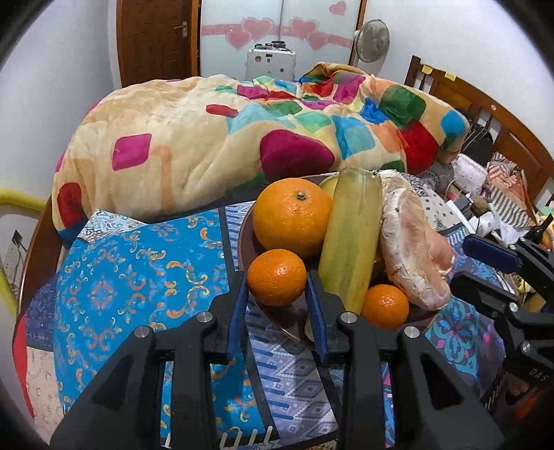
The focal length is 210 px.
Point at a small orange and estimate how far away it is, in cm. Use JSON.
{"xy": [276, 277], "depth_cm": 10.4}
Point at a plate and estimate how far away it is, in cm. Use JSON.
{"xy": [248, 249], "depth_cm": 16.7}
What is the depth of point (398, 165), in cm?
46.9
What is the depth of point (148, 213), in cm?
33.5
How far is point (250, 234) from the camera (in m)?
0.177
